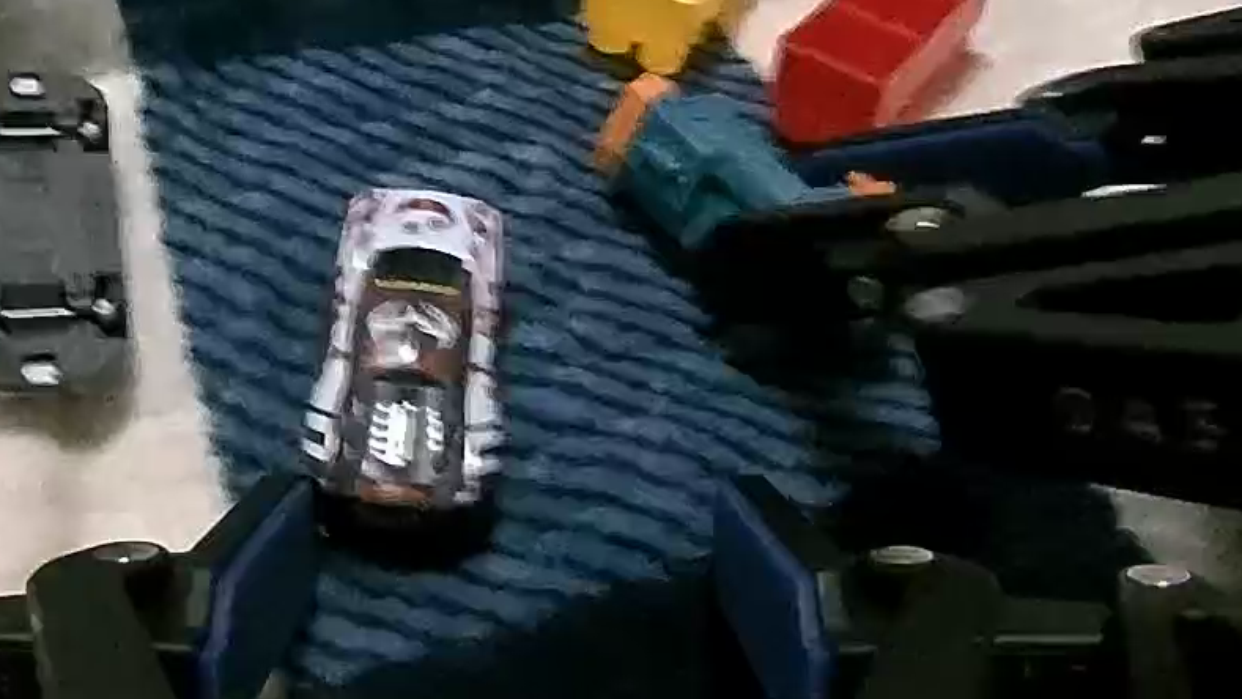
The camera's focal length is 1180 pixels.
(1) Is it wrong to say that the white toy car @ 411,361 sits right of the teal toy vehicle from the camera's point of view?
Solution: yes
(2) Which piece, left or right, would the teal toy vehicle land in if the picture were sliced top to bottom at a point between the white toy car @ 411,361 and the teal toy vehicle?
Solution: right
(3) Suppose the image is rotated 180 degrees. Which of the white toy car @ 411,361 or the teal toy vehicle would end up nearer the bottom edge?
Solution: the teal toy vehicle
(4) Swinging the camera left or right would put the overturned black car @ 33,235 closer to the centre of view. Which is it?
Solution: left
